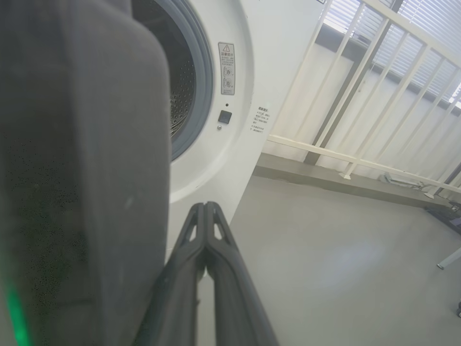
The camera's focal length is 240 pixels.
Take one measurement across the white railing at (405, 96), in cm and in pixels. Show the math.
True size ≈ 82.9 cm
Opposite edges: (371, 168), (434, 39)
Apparent size = √((434 - 371)² + (168 - 39)²) = 144 px
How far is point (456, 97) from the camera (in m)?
1.502
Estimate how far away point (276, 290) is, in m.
0.703
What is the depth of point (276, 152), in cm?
167.7
